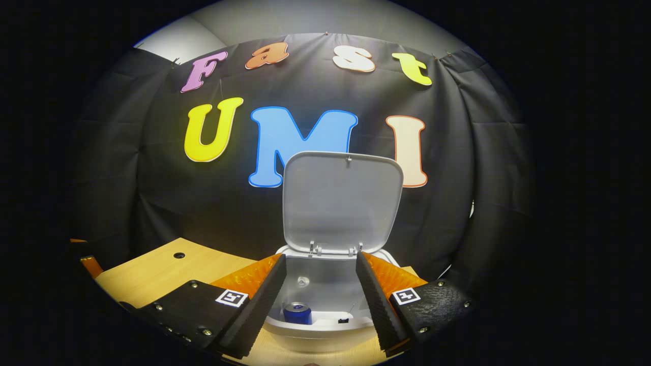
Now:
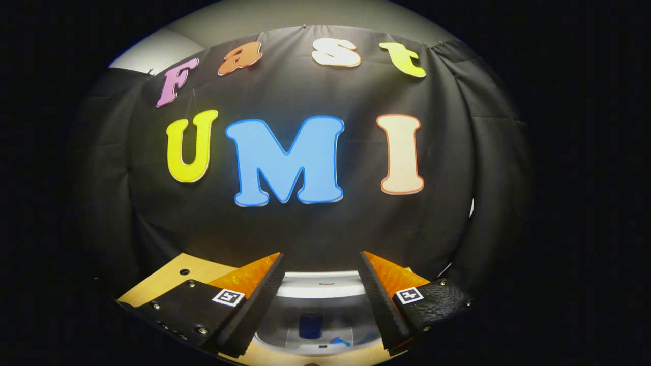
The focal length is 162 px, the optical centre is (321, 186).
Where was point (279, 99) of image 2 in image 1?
[301, 94]
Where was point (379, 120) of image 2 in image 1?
[388, 119]
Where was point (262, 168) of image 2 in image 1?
[280, 151]
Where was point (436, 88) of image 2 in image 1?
[440, 95]
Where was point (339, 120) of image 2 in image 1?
[354, 115]
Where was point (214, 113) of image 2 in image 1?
[240, 100]
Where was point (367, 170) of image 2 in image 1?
hidden
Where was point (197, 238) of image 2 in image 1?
[199, 219]
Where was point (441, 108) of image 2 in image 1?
[444, 113]
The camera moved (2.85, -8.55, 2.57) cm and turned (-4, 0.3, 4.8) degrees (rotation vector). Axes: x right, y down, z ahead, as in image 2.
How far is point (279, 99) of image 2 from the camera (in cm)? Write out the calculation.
Match in image 1: (301, 94)
Lens distortion: too large to triangulate
Estimated depth ≈ 42.9 cm
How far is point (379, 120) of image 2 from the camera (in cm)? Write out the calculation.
Match in image 1: (388, 119)
Lens distortion: too large to triangulate
Estimated depth ≈ 44.9 cm
